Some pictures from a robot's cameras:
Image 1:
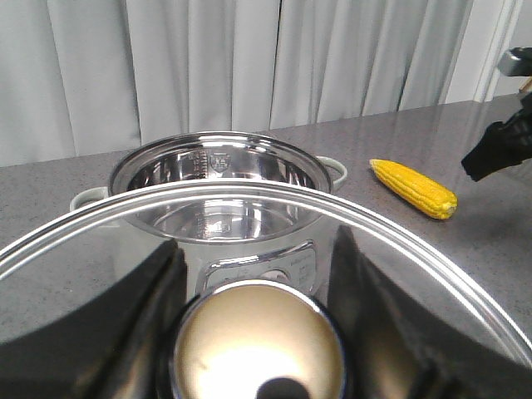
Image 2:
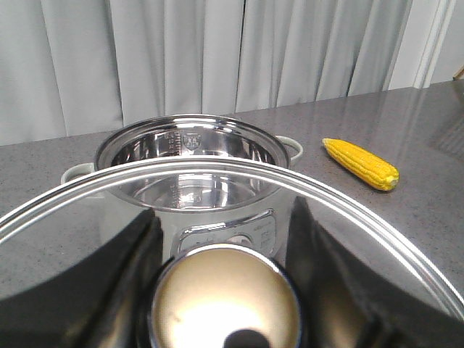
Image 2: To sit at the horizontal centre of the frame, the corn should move left.
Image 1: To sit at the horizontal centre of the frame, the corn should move left.
